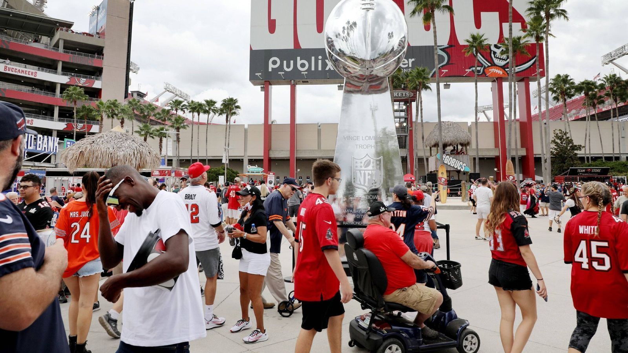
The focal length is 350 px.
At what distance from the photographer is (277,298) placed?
16.5 feet

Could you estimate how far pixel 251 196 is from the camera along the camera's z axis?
177 inches

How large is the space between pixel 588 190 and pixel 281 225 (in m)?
3.50

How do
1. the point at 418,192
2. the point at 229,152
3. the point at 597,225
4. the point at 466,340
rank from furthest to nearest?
1. the point at 229,152
2. the point at 418,192
3. the point at 466,340
4. the point at 597,225

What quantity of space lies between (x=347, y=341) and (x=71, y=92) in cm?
4836

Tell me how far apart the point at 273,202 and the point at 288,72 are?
1354 inches

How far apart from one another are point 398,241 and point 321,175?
1012 mm

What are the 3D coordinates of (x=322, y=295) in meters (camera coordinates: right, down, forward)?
(0.08, 1.04, 3.04)

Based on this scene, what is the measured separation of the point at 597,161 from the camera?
41.3 meters

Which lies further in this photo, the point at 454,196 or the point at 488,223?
the point at 454,196

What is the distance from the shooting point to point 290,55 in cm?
3731

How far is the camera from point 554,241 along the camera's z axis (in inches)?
408

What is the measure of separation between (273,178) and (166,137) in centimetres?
2636

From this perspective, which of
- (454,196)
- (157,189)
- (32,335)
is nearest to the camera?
(32,335)

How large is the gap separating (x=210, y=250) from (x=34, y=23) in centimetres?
6083

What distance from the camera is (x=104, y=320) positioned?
13.2 feet

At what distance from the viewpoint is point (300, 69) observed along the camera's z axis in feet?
122

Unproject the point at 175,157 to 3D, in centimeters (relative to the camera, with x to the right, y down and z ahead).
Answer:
(-1909, -268, 4769)

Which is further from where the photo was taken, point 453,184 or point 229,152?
point 229,152

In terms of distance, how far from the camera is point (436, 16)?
1507 inches

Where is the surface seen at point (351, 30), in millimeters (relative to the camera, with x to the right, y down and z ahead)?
(750, -2958, 6992)

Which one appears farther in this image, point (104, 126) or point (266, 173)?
point (104, 126)

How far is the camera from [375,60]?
7.06 m
